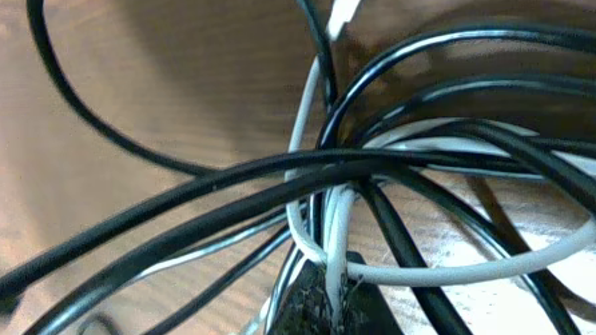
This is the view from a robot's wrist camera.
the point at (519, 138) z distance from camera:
8.9 cm
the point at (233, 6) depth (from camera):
16.2 cm
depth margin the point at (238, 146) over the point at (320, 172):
8.3 cm
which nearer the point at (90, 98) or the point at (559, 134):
the point at (559, 134)
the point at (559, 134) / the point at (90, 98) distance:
25.4 cm
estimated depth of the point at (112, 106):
24.7 cm
